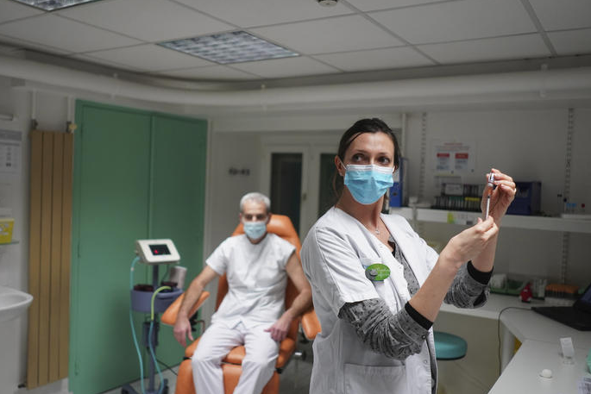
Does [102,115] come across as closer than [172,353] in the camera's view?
Yes

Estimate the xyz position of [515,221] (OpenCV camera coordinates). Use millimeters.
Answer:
(1226, 135, 2819)

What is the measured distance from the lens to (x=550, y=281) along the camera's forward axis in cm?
308

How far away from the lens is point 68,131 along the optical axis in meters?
3.21

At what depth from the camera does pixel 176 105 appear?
3929mm

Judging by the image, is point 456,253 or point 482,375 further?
point 482,375

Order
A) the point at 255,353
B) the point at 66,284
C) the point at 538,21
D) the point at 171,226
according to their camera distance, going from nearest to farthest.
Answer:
1. the point at 538,21
2. the point at 255,353
3. the point at 66,284
4. the point at 171,226

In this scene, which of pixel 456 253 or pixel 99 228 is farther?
pixel 99 228

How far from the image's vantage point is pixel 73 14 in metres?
2.19

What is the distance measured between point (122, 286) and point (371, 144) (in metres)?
2.77

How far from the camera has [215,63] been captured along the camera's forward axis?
3.06 m

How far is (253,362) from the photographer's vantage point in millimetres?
2708

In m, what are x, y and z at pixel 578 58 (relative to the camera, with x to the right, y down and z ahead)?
(1.49, -0.73, 2.67)

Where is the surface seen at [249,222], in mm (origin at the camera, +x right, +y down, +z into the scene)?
(-284, 161, 3140)

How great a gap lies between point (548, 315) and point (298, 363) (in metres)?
2.09

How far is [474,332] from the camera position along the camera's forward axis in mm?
3339

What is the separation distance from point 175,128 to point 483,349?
2731 millimetres

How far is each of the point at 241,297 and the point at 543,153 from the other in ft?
6.70

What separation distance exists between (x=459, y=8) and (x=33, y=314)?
114 inches

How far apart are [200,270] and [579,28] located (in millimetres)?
3207

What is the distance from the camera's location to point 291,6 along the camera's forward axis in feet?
6.55

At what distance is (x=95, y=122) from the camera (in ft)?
11.1

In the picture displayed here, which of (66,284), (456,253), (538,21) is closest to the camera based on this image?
(456,253)
